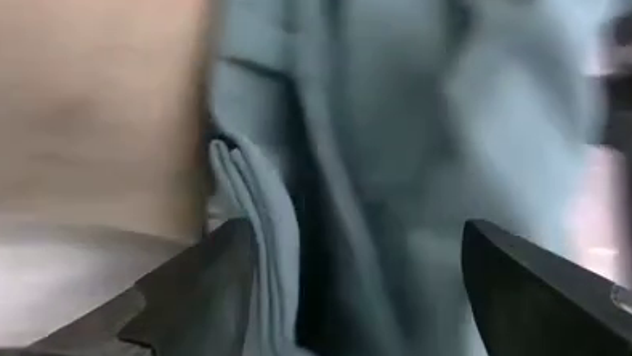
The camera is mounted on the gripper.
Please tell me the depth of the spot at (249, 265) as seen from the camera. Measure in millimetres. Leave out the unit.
100
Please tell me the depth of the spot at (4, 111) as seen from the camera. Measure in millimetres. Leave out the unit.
115
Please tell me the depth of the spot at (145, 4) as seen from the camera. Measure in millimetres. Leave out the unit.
133
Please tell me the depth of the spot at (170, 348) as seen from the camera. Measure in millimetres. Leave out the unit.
63
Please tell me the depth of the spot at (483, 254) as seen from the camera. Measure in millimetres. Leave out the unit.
96
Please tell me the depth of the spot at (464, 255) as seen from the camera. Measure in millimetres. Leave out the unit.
107
